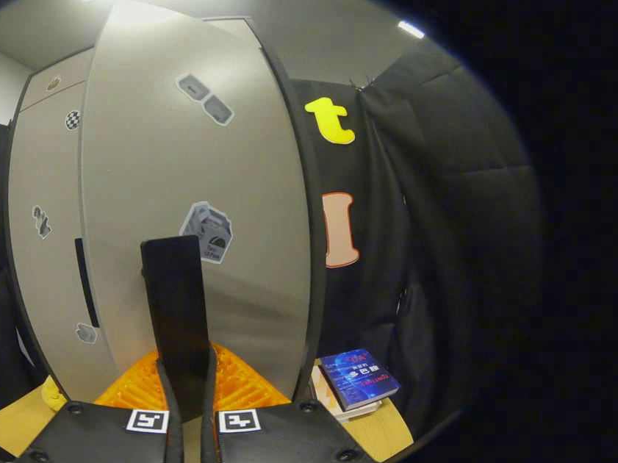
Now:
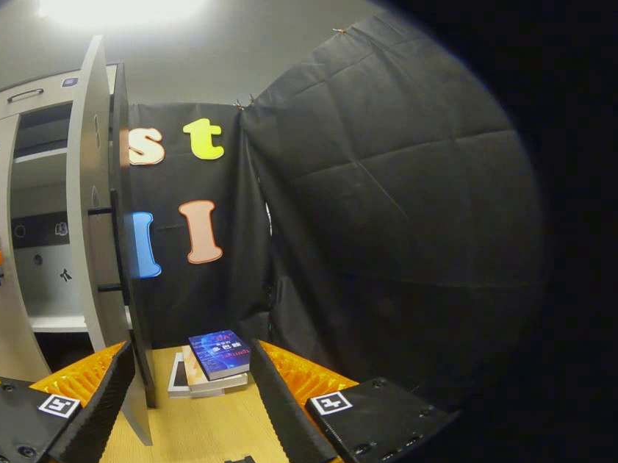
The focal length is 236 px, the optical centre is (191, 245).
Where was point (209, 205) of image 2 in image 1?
[347, 198]
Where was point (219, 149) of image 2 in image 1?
[349, 133]
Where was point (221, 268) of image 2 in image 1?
[351, 274]
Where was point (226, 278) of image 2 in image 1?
[355, 285]
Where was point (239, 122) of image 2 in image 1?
[361, 104]
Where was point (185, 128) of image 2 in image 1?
[308, 107]
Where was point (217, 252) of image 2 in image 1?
[354, 255]
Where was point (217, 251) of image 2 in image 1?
[354, 254]
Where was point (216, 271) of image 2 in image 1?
[346, 277]
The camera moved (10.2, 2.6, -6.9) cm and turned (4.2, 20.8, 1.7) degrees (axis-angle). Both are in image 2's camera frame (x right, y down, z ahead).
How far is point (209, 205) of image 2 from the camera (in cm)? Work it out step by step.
Same point in image 1: (347, 198)
Lens distortion: too large to triangulate
Depth ≈ 53.0 cm
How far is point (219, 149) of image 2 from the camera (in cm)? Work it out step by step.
Same point in image 1: (349, 133)
Lens distortion: too large to triangulate
Depth ≈ 53.7 cm
